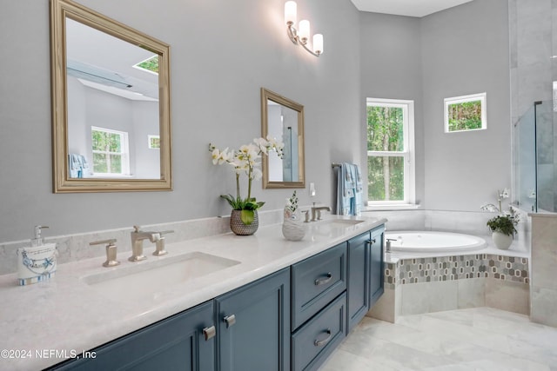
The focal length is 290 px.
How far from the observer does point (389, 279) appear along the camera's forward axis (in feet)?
7.77

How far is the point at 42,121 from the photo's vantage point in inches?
37.4

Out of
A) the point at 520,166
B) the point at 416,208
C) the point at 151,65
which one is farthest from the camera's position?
the point at 416,208

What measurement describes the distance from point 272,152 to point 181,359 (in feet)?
5.01

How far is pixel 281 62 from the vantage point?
7.15 ft

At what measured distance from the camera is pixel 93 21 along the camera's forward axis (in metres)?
1.09

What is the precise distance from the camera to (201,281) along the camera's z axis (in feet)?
2.71

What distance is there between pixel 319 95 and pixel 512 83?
7.49 ft

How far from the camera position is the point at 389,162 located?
152 inches

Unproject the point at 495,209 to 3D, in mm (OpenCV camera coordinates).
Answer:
(2453, 275, 3279)

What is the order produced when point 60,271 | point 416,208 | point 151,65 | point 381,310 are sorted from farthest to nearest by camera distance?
point 416,208 > point 381,310 > point 151,65 > point 60,271

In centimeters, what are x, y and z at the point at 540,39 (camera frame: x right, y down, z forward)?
(268, -150, 297)

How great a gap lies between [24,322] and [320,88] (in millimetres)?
2650

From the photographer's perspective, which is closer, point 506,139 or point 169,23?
point 169,23

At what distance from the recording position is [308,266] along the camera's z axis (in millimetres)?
1238

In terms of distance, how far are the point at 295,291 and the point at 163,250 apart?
1.80 feet

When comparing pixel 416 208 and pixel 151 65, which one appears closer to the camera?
pixel 151 65

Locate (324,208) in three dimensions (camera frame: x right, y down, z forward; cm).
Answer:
(35, 17, 220)

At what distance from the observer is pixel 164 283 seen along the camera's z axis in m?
1.08

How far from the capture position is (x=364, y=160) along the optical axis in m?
3.70

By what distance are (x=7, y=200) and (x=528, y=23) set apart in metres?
4.44

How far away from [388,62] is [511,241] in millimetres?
2515

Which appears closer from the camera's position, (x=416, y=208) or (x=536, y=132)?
(x=536, y=132)
